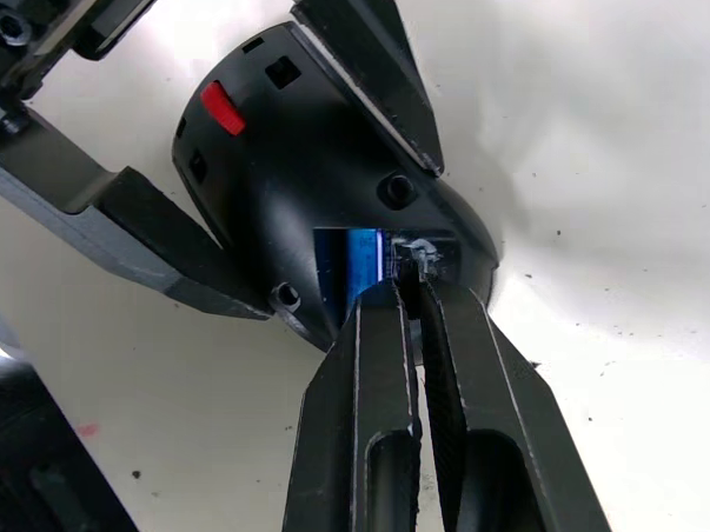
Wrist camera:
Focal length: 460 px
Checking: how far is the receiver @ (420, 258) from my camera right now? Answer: 11.6 centimetres
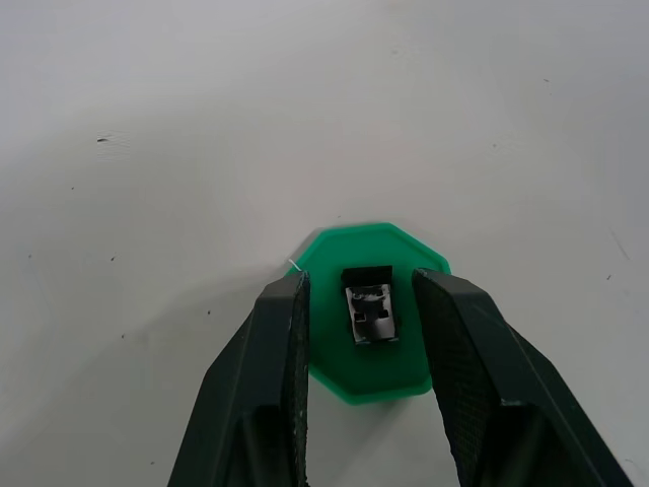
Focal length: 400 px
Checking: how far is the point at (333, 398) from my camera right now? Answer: 9.3 centimetres
